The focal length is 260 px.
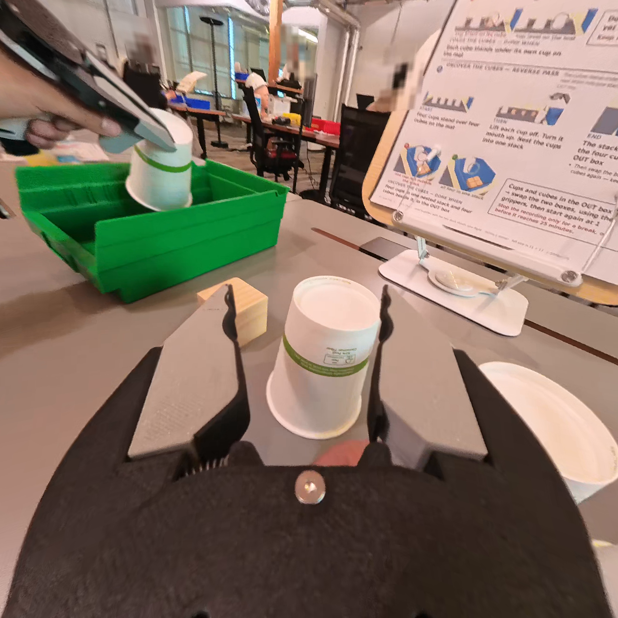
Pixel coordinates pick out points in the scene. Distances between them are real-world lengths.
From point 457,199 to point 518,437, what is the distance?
0.337m

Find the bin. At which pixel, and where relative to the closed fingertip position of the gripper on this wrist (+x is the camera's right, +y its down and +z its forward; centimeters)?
[187,240], offset (-15.0, -7.0, 16.8)

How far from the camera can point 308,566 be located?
4.0 cm

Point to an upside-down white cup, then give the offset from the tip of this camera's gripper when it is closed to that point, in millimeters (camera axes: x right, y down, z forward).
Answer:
[327,351], offset (12, 41, 12)

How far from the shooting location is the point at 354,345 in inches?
6.44

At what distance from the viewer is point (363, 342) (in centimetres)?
16.6

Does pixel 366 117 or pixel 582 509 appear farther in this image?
pixel 366 117

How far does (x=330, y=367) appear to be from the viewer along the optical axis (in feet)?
0.564

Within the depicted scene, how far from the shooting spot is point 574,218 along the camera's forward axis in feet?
0.891

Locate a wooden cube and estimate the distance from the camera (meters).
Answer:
(250, 311), 0.260 meters

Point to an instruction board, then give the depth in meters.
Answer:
[518,134], 0.287 meters

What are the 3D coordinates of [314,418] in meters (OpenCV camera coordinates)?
(0.005, 0.086, 0.202)

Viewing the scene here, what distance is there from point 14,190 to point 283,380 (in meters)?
0.716

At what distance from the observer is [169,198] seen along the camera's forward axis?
0.381m

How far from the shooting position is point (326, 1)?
15.574 ft

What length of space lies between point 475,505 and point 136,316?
333 millimetres

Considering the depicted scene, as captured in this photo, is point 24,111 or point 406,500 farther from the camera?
point 24,111

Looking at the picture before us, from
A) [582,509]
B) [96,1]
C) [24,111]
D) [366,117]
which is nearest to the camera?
[582,509]

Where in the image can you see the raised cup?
(163, 167)

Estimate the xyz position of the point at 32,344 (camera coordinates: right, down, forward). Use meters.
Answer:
(-0.261, 0.034, 0.244)

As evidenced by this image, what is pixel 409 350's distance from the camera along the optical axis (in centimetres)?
8.8

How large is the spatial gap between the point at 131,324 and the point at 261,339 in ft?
0.460
